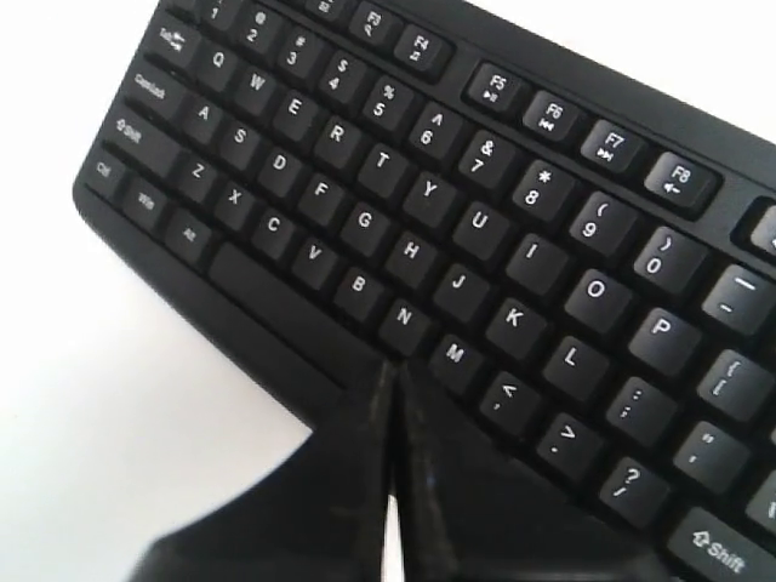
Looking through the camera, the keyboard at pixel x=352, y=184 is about 199 mm away.
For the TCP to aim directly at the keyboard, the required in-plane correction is 12 mm left and 30 mm up.
